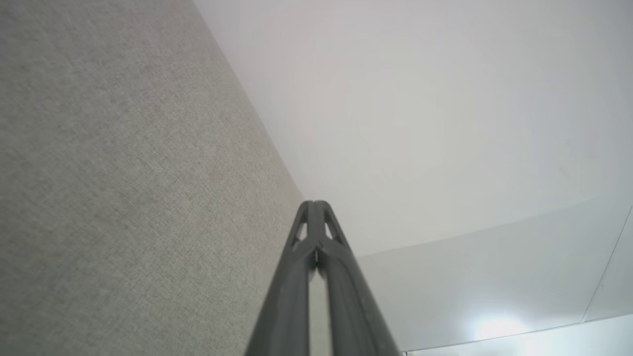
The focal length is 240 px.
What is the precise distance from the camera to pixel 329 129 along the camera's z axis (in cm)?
59.4

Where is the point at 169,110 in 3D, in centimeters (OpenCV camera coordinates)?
(-12.6, -5.2, 21.0)

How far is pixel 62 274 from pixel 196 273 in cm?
8.4

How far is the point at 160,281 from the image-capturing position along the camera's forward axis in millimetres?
159

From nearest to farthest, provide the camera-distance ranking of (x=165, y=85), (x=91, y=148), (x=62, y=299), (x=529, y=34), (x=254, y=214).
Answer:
(x=62, y=299) → (x=91, y=148) → (x=165, y=85) → (x=254, y=214) → (x=529, y=34)

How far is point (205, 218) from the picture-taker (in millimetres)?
209

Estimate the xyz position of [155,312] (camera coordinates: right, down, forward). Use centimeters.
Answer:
(-10.1, 9.2, 15.0)

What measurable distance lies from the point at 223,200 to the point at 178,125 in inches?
3.14

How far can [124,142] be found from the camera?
16.2 cm

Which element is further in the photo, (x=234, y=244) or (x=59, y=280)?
(x=234, y=244)

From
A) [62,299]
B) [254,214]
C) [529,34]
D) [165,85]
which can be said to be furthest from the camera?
[529,34]

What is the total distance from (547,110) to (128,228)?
27.68 inches

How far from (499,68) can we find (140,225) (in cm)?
58.4

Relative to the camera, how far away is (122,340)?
131 mm

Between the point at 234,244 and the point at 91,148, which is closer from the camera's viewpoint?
the point at 91,148

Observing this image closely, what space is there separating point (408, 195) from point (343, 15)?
48.2 cm

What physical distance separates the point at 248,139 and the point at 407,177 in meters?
0.466

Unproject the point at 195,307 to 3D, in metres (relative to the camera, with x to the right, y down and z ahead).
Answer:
(-0.088, 0.103, 0.177)

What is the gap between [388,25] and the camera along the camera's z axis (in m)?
0.440

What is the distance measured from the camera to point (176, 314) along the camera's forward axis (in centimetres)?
16.2

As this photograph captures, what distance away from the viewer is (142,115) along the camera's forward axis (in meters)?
0.182

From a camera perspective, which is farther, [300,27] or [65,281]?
[300,27]

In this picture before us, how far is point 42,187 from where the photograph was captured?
0.116 metres
